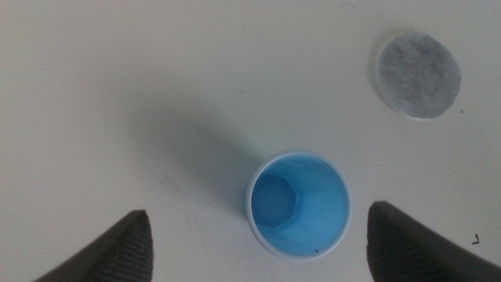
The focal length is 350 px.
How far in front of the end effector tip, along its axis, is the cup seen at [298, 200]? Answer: roughly 157 millimetres
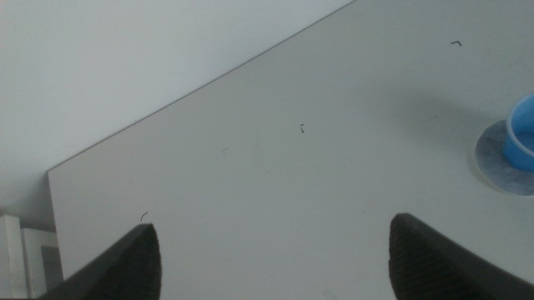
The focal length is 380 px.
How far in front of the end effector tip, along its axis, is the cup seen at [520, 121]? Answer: roughly 270 millimetres
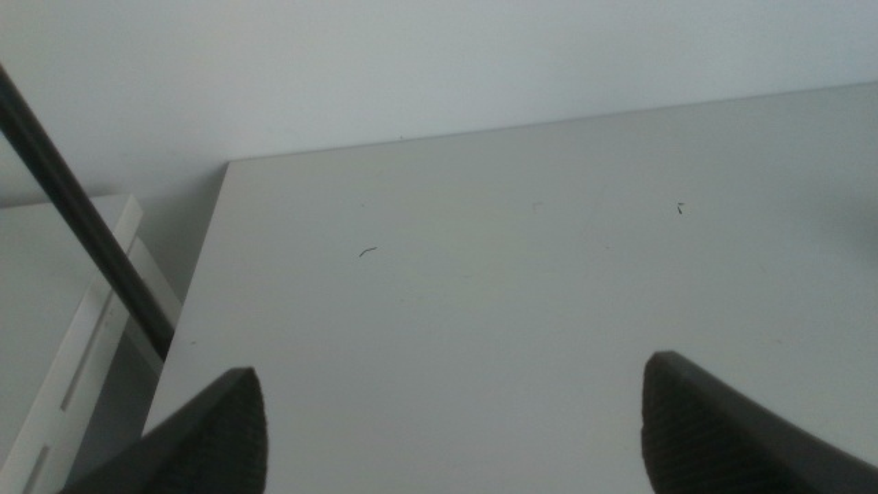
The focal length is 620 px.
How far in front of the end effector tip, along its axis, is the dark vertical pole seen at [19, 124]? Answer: roughly 238 millimetres
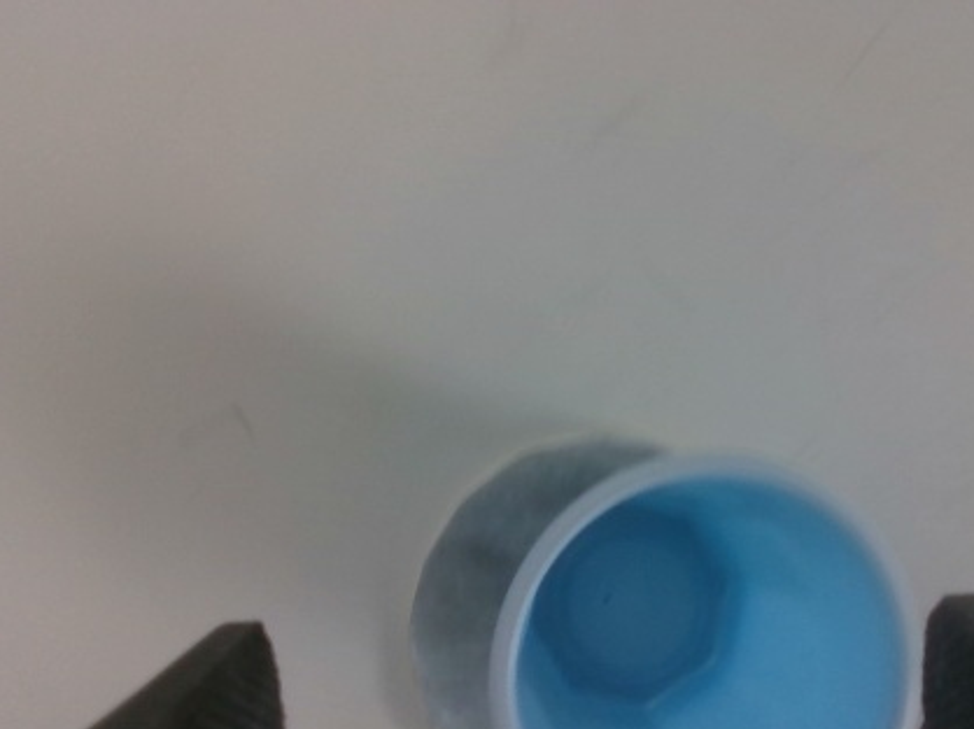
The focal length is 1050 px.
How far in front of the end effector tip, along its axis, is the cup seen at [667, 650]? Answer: roughly 112 millimetres
